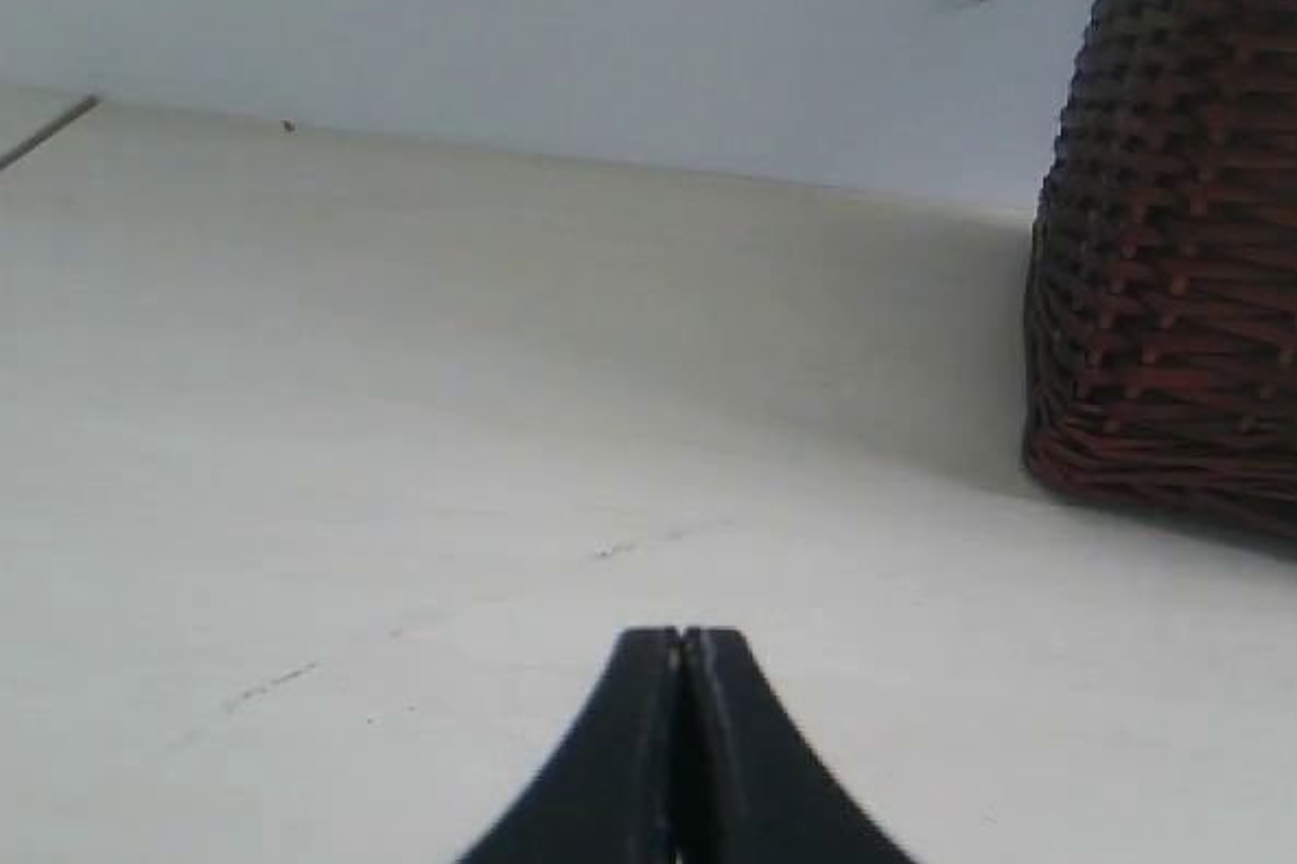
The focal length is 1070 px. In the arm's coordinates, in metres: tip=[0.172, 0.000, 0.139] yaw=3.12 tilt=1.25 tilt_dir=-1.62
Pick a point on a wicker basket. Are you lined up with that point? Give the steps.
Wicker basket: pixel (1219, 250)
Where the gripper would land if it went straight down: below the picture
Error right in the picture: about 0.191 m
Error up in the picture: about 0.255 m
Picture right, in the arm's axes = (cos(yaw), sin(yaw)) = (cos(3.12), sin(3.12)) = (-1.000, 0.022)
Picture up, in the arm's axes = (-sin(yaw), cos(yaw)) = (-0.022, -1.000)
Move = error right * picture right + error up * picture up = 0.191 * (-1.000, 0.022) + 0.255 * (-0.022, -1.000) = (-0.197, -0.251) m
New position = tip + move = (0.172, 0.000) + (-0.197, -0.251) = (-0.025, -0.251) m
Length of the move = sqrt((-0.197)^2 + (-0.251)^2) = 0.319 m
Lined up (within 0.02 m)? 0.319 >= 0.02, so no
